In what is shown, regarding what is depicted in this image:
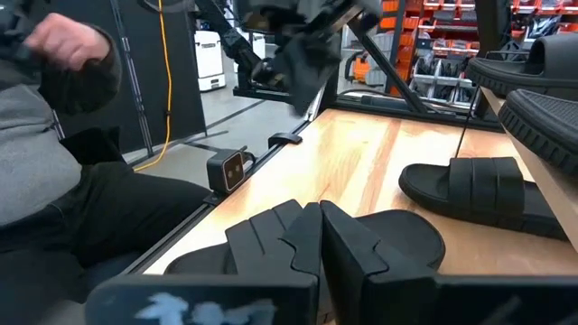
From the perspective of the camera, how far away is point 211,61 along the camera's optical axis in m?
3.047

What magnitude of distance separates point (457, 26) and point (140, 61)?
1.970 meters

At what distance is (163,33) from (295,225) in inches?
82.90

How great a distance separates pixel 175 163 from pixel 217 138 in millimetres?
454

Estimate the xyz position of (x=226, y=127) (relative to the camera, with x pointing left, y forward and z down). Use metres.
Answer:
(0.542, 2.461, -0.295)

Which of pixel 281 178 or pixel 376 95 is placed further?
pixel 376 95

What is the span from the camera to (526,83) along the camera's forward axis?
0.888 ft

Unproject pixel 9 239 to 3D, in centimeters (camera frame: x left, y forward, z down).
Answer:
(37.5, 38.6, 10.2)

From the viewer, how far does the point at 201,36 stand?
9.416 feet

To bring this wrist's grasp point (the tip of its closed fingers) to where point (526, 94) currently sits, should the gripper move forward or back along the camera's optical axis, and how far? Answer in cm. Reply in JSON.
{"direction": "forward", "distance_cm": 5.8}

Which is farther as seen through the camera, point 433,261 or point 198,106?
point 198,106

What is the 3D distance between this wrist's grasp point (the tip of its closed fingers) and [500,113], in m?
0.145

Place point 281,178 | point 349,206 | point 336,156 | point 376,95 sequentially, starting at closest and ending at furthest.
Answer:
point 349,206
point 281,178
point 336,156
point 376,95

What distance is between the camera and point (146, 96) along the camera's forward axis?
1.856 meters

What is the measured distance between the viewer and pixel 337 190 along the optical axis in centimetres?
40.0

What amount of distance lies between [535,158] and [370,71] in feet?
7.526

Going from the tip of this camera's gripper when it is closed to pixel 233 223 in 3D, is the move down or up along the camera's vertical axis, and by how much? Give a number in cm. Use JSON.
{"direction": "down", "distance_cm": 5.2}

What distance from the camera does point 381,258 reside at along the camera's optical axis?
0.063m

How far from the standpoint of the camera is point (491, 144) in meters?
0.534

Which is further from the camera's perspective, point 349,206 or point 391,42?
point 391,42

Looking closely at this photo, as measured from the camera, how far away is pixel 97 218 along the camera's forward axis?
46.6 cm

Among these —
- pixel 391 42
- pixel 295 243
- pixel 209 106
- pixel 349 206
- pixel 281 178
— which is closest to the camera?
pixel 295 243

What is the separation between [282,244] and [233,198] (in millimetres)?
321

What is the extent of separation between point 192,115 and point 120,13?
78.5 centimetres

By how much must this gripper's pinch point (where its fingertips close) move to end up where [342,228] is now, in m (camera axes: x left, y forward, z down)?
(-0.004, -0.029, 0.000)

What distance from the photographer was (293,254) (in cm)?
6.6

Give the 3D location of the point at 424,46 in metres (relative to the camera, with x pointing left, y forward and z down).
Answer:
(-0.906, 1.958, -0.785)
